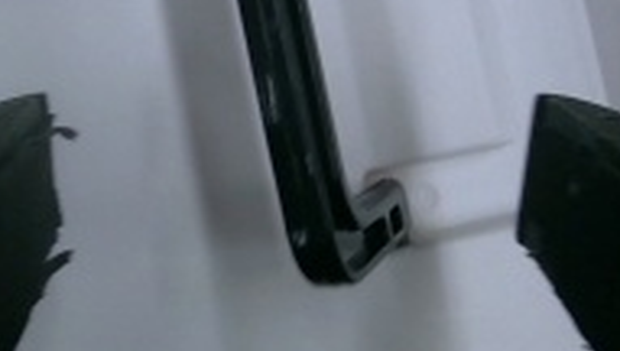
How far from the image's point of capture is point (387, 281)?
0.144 metres

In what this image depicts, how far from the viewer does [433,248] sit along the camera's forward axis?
0.145 meters

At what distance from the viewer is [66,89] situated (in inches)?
5.20

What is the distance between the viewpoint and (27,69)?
13.1cm

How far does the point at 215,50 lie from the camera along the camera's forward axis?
136 millimetres

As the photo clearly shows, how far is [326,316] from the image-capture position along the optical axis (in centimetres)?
14.2

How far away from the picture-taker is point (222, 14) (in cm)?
13.6
